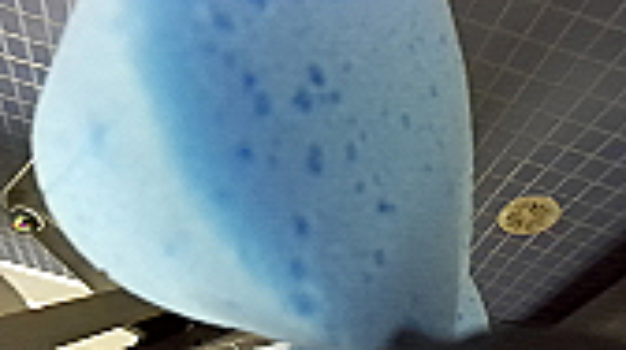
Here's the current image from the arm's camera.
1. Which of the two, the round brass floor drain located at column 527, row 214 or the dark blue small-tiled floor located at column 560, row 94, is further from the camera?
round brass floor drain
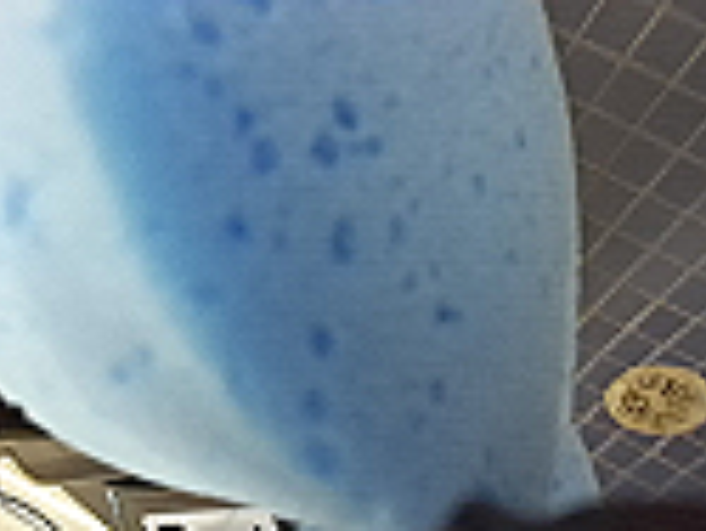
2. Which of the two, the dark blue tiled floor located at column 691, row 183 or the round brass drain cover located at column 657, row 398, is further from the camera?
round brass drain cover
